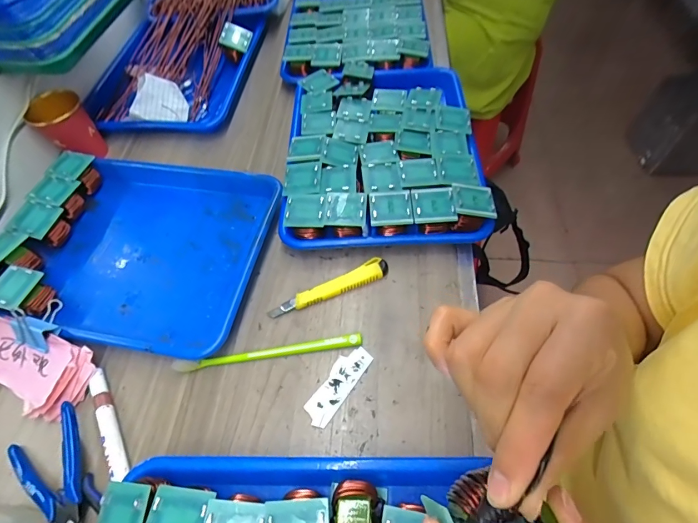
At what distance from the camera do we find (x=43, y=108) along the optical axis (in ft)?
1.759

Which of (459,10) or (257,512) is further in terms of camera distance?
(459,10)

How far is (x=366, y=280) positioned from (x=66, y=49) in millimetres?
464

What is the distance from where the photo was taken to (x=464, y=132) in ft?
1.621

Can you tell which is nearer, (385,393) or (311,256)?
(385,393)

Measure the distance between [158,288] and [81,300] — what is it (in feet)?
0.291

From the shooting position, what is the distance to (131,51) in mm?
726

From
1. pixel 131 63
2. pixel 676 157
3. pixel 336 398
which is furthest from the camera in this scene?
pixel 676 157

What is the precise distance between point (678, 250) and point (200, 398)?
1.394 feet

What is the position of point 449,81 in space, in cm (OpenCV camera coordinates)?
(16.7, -29.8, 62.8)

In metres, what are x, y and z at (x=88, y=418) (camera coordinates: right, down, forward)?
(-0.255, 0.154, 0.372)

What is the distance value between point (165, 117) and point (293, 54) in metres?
0.235

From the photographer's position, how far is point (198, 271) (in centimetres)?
45.9

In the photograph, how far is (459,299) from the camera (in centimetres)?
41.3

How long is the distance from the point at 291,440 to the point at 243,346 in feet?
0.354

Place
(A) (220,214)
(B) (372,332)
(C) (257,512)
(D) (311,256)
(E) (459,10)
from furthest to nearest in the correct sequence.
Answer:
(E) (459,10) > (A) (220,214) > (D) (311,256) > (B) (372,332) > (C) (257,512)

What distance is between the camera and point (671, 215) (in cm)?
30.0

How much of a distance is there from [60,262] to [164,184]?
162 mm

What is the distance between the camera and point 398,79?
645mm

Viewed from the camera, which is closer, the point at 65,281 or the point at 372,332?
the point at 372,332

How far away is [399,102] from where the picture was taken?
21.36 inches

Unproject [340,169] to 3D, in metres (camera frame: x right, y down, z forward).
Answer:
(-0.010, -0.114, 0.469)

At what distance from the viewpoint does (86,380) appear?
0.380 meters
